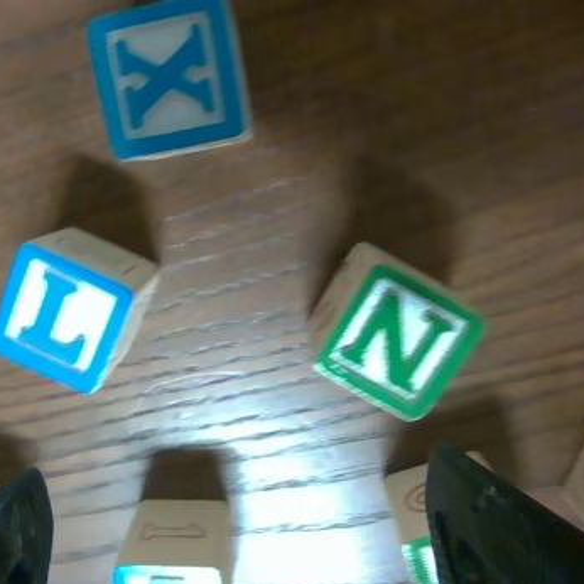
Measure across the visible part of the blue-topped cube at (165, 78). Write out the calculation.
Physical span ~ 3.1 cm
Opposite edges: (100, 91), (242, 63)
Span in pixels = sqrt((242 - 100)**2 + (91 - 63)**2) = 145 px
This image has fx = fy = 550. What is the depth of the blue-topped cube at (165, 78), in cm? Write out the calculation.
Distance from the camera = focal length * physical span / span in pixels = 550 * 3.1 / 145 = 11.8 cm
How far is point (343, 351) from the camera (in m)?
0.128
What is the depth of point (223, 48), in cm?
11.4
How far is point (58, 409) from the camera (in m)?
0.174
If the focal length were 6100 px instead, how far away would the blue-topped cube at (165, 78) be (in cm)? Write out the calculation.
Distance from the camera = focal length * physical span / span in pixels = 6100 * 3.1 / 145 = 130.4 cm
